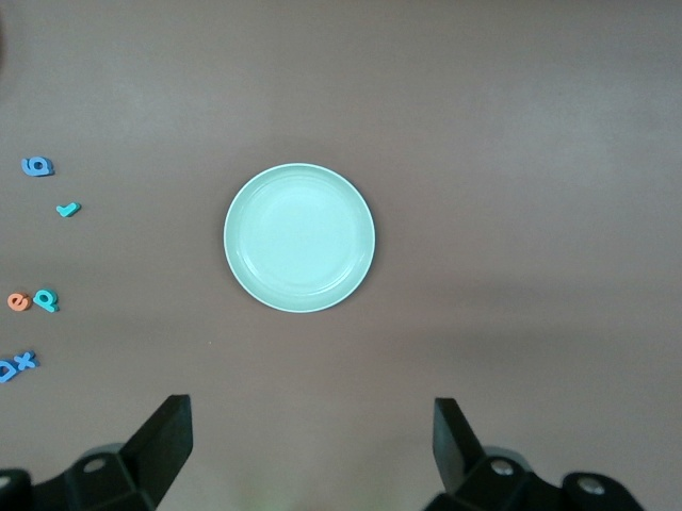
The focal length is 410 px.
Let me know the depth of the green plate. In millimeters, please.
562 mm
